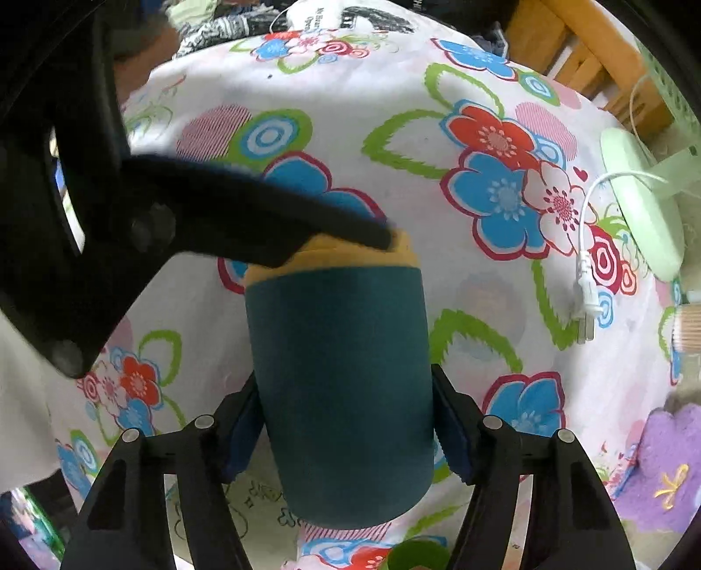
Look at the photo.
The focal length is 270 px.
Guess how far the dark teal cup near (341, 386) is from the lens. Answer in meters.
0.08 m
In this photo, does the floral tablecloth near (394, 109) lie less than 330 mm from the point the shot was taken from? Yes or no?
yes
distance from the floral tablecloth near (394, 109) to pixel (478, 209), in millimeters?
85 mm
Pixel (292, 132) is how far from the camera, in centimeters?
14 cm
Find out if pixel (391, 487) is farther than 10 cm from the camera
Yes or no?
no
